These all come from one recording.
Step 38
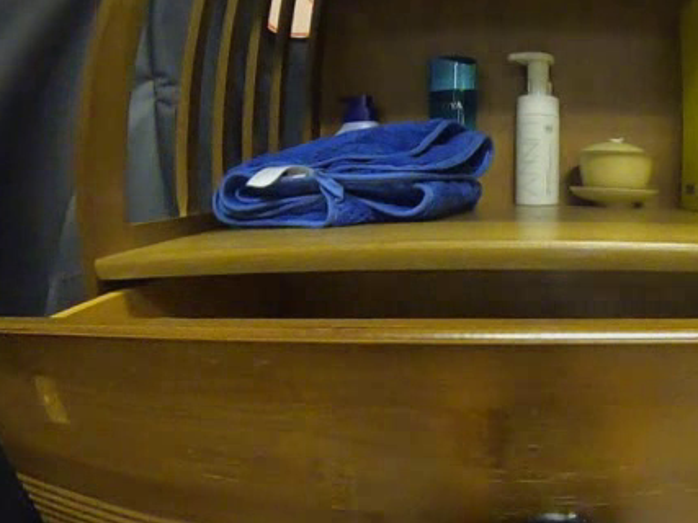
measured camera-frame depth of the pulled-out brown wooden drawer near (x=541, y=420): 127mm
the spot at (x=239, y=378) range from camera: 157mm
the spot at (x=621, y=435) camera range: 120mm
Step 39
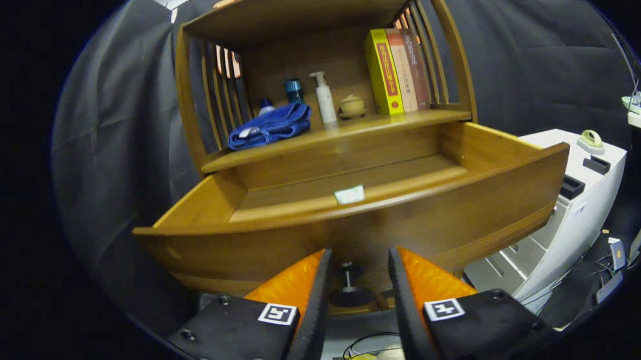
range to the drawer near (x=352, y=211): 138mm
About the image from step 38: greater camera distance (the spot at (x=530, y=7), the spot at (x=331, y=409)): the spot at (x=530, y=7)
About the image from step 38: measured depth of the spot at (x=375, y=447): 145mm
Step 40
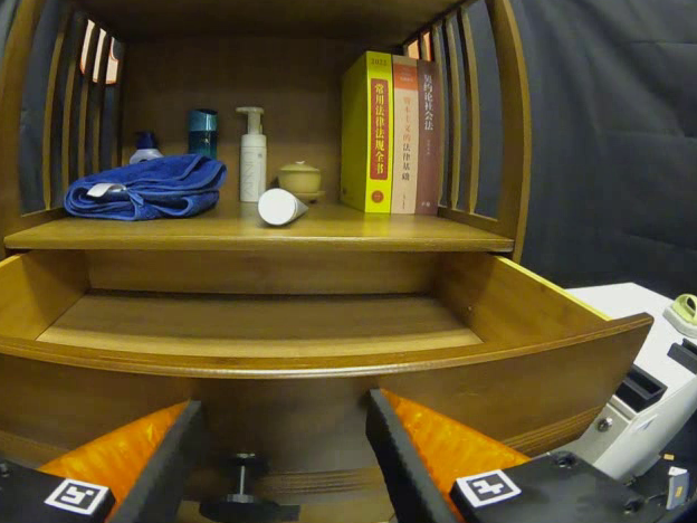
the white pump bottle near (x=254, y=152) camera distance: 573mm
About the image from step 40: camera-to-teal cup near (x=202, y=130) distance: 548mm
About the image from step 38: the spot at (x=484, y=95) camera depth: 597mm
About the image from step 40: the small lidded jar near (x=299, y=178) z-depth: 568mm
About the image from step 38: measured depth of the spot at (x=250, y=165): 437mm
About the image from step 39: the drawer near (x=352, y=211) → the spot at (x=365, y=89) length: 660mm
